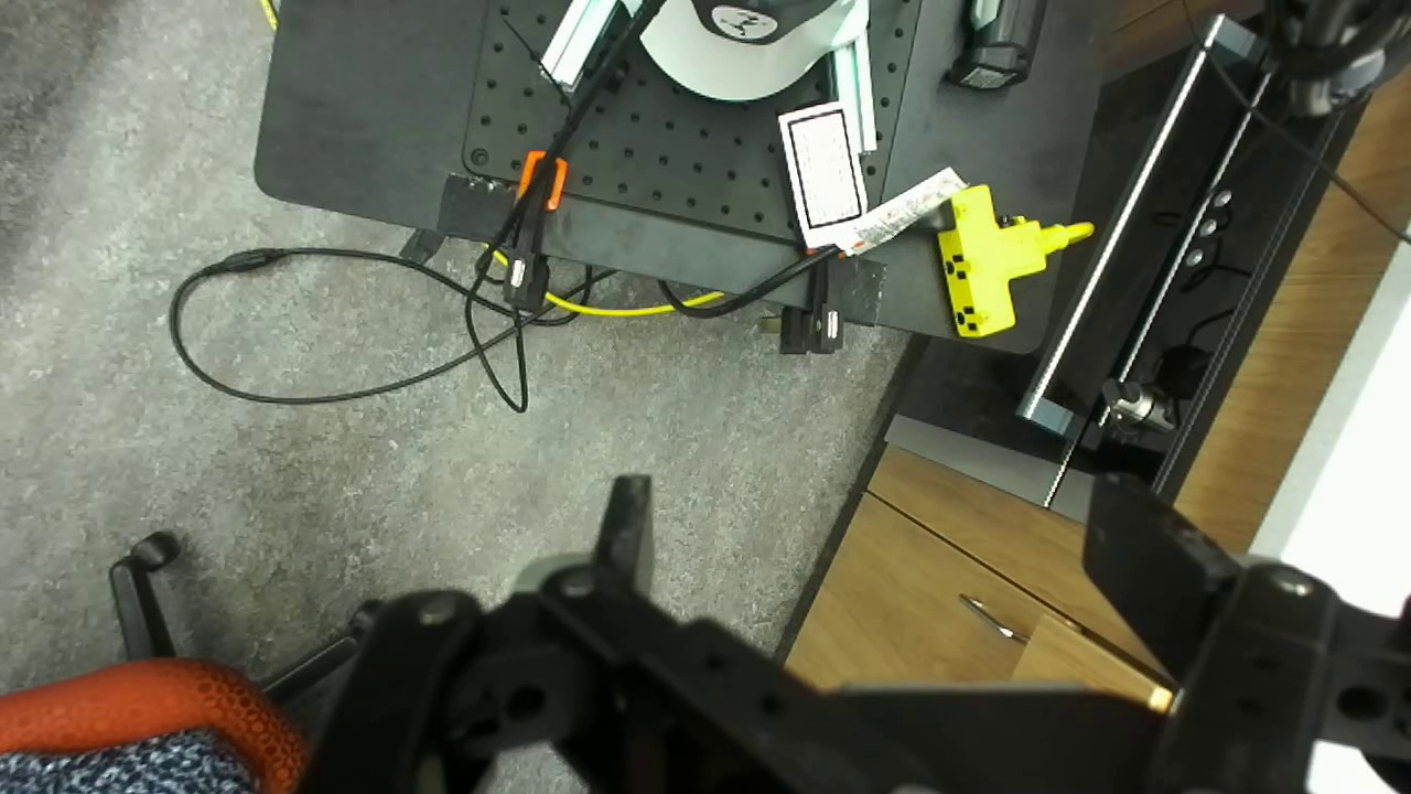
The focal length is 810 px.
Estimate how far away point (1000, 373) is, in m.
0.988
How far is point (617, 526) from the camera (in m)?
0.134
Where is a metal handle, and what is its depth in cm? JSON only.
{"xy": [972, 602], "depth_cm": 86.5}
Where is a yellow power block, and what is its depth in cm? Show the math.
Position in the image: (992, 251)
Edges: (977, 337), (1021, 217)
Span in pixels = √((1021 - 977)² + (337 - 217)²) = 128 px
True span ≈ 9.6 cm
Distance = focal length · true span / span in pixels = 810 · 9.6 / 128 = 60.8 cm
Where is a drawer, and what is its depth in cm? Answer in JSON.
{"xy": [889, 632], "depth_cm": 103.2}
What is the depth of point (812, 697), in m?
0.086
